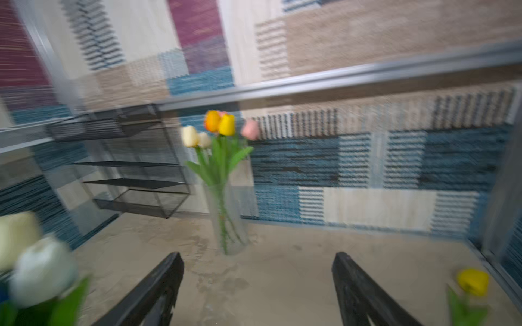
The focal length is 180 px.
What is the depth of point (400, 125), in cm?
40.9
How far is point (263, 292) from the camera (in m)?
0.40
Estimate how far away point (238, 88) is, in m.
0.43
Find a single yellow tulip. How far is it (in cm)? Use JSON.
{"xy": [472, 282], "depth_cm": 31.8}
